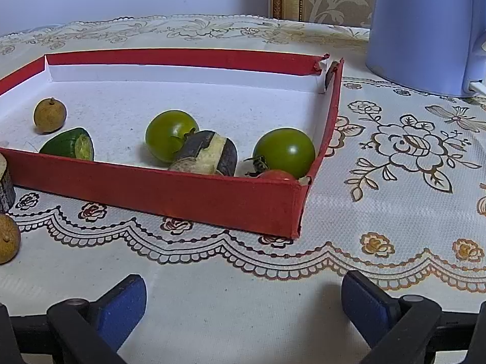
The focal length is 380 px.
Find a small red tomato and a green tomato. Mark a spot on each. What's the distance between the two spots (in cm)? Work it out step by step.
Small red tomato: at (272, 174), depth ~ 18.4 cm
Green tomato: at (165, 135), depth ~ 22.5 cm
Offset across the image ~ 6.7 cm
Depth offset = 22.5 - 18.4 = 4.1 cm
Straight-line distance = sqrt(offset across the image**2 + depth offset**2) = sqrt(6.7**2 + 4.1**2) = 7.9 cm
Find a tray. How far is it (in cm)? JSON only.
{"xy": [238, 94], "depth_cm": 32.3}
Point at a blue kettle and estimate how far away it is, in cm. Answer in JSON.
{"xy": [436, 32], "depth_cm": 31.8}
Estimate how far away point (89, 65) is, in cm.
36.2
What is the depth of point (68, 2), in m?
0.877
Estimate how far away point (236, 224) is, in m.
0.189
